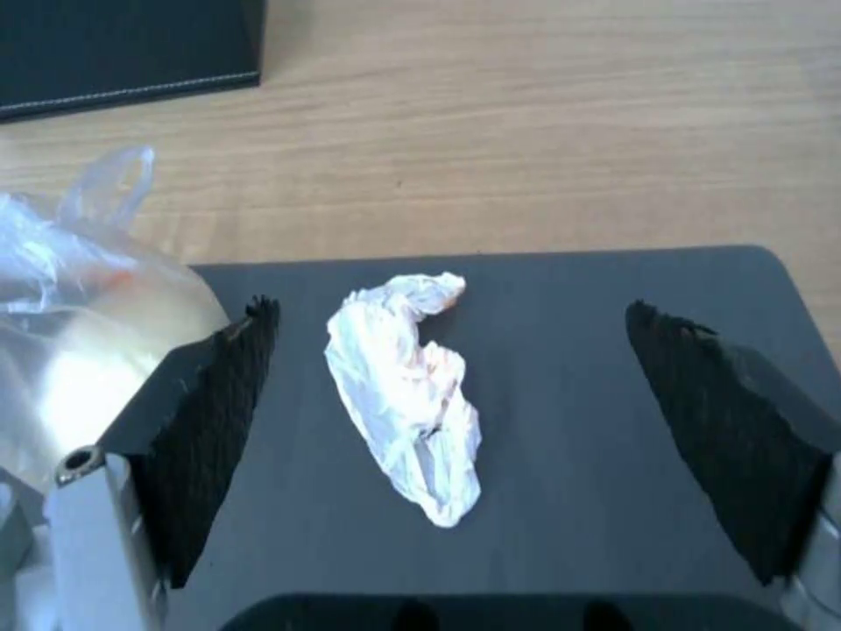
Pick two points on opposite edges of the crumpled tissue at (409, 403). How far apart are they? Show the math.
Actual size ~ 5.5 cm
Edge pixels: (346, 410), (464, 397)
Size in pixels = sqrt((464 - 346)**2 + (410 - 397)**2) = 119 px
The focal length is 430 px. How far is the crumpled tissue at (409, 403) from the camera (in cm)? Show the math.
Depth = focal length * actual size / size in pixels = 430 * 5.5 / 119 = 19.9 cm
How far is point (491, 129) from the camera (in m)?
0.31
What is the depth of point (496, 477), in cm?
19.5
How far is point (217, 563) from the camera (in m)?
0.18
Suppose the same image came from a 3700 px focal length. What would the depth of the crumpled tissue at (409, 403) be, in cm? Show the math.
Depth = focal length * actual size / size in pixels = 3700 * 5.5 / 119 = 171.0 cm
